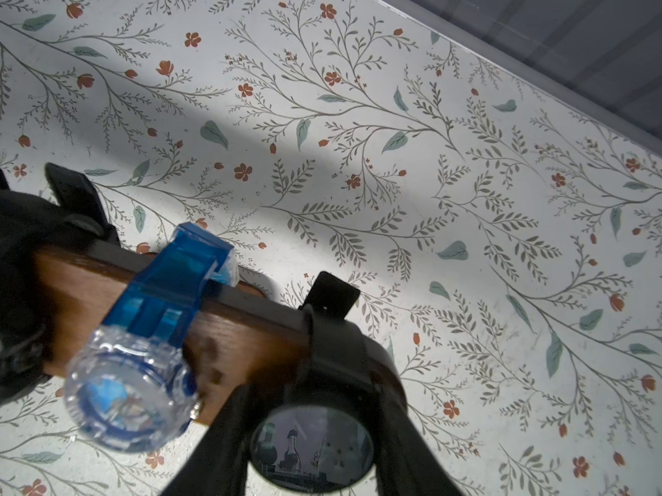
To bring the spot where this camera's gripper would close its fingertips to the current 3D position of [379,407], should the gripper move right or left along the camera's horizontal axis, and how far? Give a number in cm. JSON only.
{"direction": "right", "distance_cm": 1.9}

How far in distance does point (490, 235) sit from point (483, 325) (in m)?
0.084

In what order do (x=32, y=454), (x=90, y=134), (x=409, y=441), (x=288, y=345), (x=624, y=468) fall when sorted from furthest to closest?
(x=624, y=468) → (x=90, y=134) → (x=32, y=454) → (x=288, y=345) → (x=409, y=441)

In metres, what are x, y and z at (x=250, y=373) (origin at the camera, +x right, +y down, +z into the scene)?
(-0.028, 0.039, 0.093)

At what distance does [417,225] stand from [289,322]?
0.706 ft

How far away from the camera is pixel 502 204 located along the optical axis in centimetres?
29.9

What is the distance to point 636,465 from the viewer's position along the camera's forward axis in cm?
28.2

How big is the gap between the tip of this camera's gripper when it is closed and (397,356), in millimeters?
182

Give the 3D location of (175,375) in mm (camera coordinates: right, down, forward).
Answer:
(-45, 34, 78)

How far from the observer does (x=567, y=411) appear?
0.915 feet

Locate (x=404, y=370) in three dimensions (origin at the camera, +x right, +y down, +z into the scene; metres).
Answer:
(0.066, 0.104, 0.259)

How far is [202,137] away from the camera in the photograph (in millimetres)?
259

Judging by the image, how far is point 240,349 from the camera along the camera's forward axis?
0.090 m

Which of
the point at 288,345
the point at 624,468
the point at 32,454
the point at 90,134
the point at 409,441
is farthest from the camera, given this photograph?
the point at 624,468

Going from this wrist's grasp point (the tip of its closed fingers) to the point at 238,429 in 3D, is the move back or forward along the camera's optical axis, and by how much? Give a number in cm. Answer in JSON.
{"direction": "back", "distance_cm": 2.0}

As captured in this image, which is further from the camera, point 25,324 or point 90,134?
point 90,134

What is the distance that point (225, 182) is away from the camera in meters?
0.257

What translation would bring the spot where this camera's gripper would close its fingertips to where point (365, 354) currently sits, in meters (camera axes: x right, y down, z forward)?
(0.016, -0.016, -0.001)

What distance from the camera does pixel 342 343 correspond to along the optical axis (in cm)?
9.5

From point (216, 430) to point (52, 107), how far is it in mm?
329

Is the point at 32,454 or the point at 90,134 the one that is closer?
the point at 32,454

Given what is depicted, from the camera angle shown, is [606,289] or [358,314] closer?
[358,314]

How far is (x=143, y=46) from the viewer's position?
26.2 centimetres

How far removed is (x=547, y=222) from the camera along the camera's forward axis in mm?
305

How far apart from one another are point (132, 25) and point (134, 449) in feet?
1.147

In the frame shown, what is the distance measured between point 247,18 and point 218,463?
35.5 cm

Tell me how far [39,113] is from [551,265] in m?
0.515
